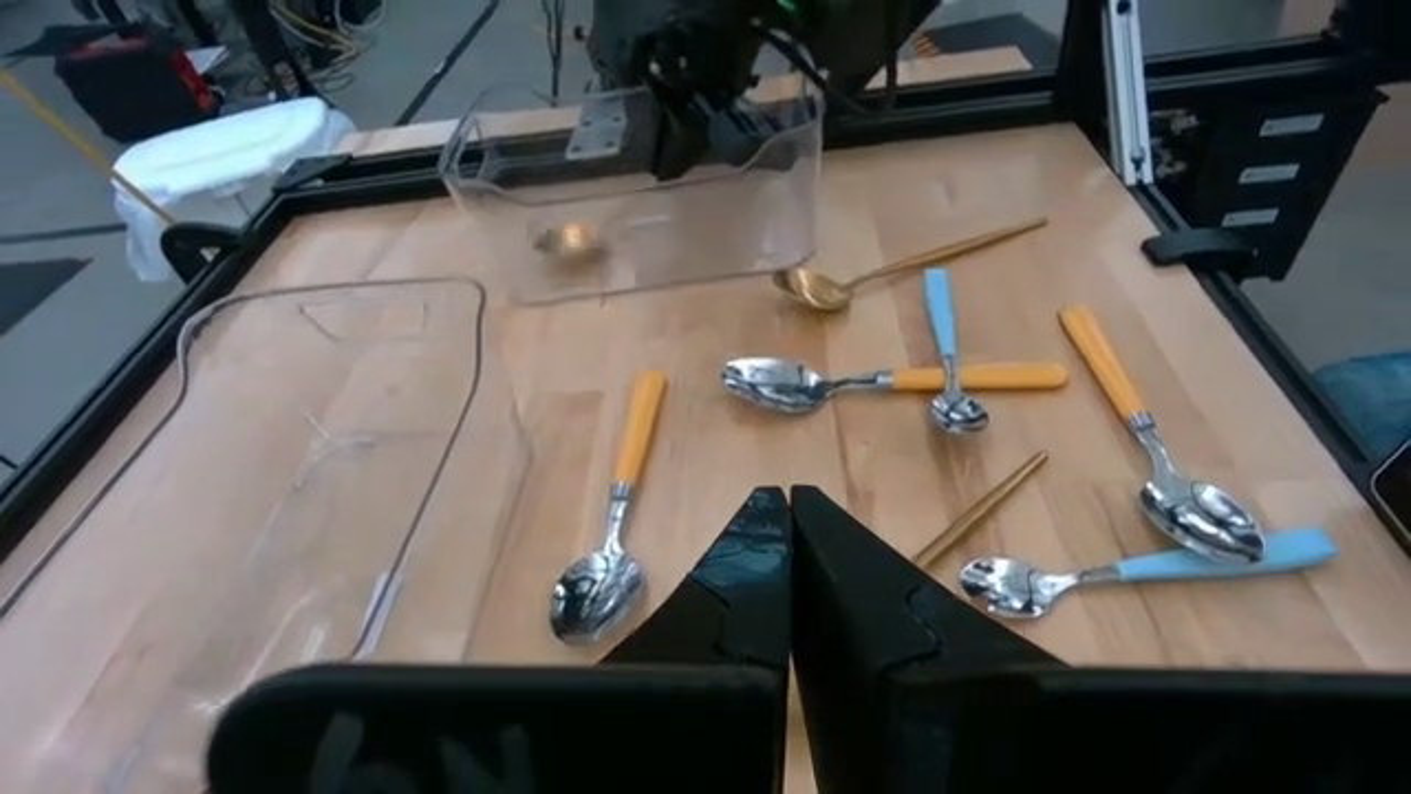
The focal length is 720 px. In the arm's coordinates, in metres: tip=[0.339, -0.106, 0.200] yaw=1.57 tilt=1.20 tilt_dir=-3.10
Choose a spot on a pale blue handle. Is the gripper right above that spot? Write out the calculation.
Pale blue handle: at (1301, 550)
Spot straight below the gripper: below the image
Gap right in the image: about 0.223 m
Gap up in the image: about 0.116 m
Image right, in the arm's axes = (cos(yaw), sin(yaw)) = (cos(1.57), sin(1.57)) = (0.001, 1.000)
Image up, in the arm's axes = (-sin(yaw), cos(yaw)) = (-1.000, 0.001)
Move = gap right * image right + gap up * image up = 0.223 * (0.001, 1.000) + 0.116 * (-1.000, 0.001) = (-0.116, 0.223) m
New position = tip + move = (0.339, -0.106) + (-0.116, 0.223) = (0.223, 0.117) m
Distance to move = sqrt((-0.116)^2 + 0.223^2) = 0.251 m
Lined up (within 0.02 m)? 0.251 >= 0.02, so no
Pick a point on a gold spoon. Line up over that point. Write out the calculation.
Gold spoon: at (825, 294)
Spot straight below the gripper: below the image
Gap right in the image: about 0.045 m
Gap up in the image: about 0.327 m
Image right, in the arm's axes = (cos(yaw), sin(yaw)) = (cos(1.57), sin(1.57)) = (0.001, 1.000)
Image up, in the arm's axes = (-sin(yaw), cos(yaw)) = (-1.000, 0.001)
Move = gap right * image right + gap up * image up = 0.045 * (0.001, 1.000) + 0.327 * (-1.000, 0.001) = (-0.327, 0.045) m
New position = tip + move = (0.339, -0.106) + (-0.327, 0.045) = (0.012, -0.061) m
Distance to move = sqrt((-0.327)^2 + 0.045^2) = 0.330 m
Lined up before moving (within 0.02 m)? 0.330 >= 0.02, so no
